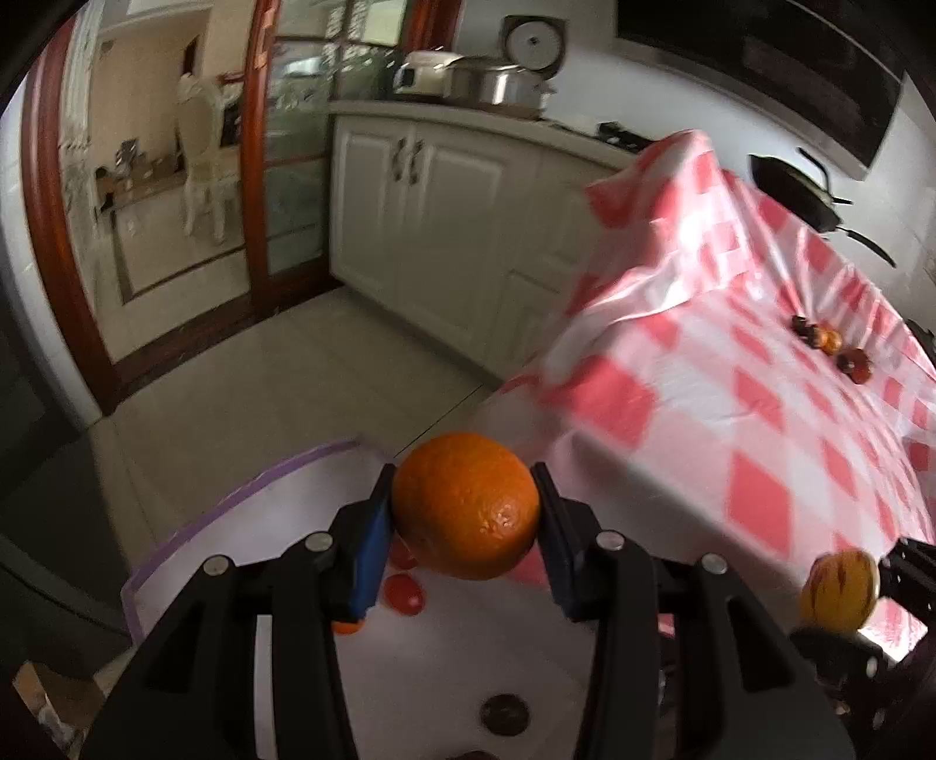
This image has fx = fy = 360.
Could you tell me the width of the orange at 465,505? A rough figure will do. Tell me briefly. Roughly 4 cm.
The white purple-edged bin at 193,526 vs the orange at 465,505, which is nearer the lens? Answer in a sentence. The orange sits closer.
